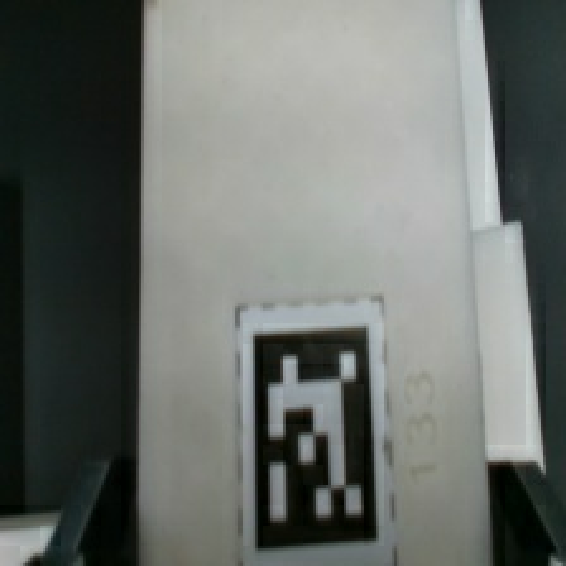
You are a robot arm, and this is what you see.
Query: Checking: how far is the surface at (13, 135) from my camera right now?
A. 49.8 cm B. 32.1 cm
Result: B.
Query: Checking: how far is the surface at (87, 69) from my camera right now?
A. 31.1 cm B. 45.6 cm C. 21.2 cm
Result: A.
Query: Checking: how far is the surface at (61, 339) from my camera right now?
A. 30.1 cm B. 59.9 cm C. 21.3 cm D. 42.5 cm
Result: A.
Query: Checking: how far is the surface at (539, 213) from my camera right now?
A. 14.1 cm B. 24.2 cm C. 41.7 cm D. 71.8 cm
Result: B.
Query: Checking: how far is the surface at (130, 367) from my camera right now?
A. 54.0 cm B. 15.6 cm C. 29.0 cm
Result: C.
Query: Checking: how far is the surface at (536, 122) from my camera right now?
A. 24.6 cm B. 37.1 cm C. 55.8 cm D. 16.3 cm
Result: A.
